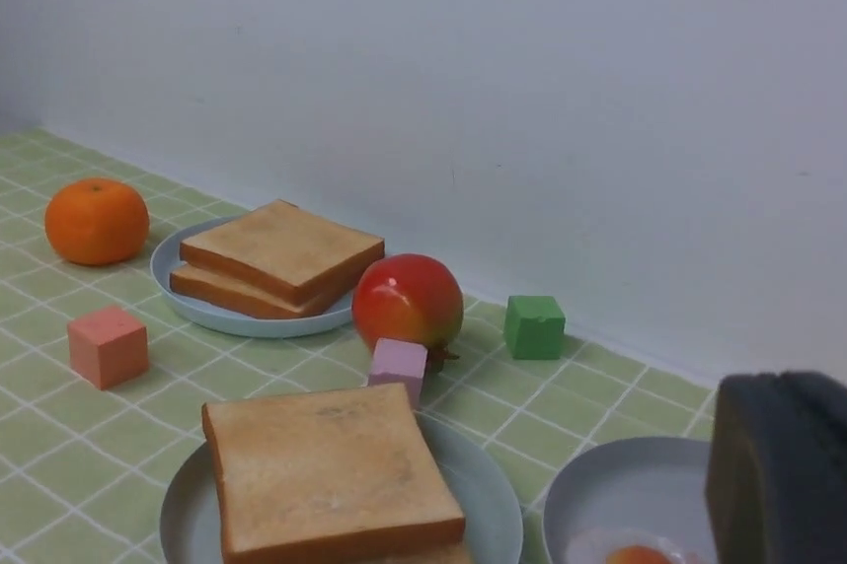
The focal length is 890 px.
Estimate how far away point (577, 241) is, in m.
0.676
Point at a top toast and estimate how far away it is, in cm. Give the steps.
Pixel: (333, 491)
Endpoints: (218, 494), (438, 470)
Size in pixels = sqrt((438 - 218)**2 + (494 - 470)**2) = 221 px
Actual size ~ 11.0 cm
Distance from the camera = focal length * actual size / size in pixels = 890 * 11.0 / 221 = 44.3 cm
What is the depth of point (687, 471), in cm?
54.2
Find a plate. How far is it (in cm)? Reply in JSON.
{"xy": [477, 481], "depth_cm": 51.1}
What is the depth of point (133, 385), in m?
0.582
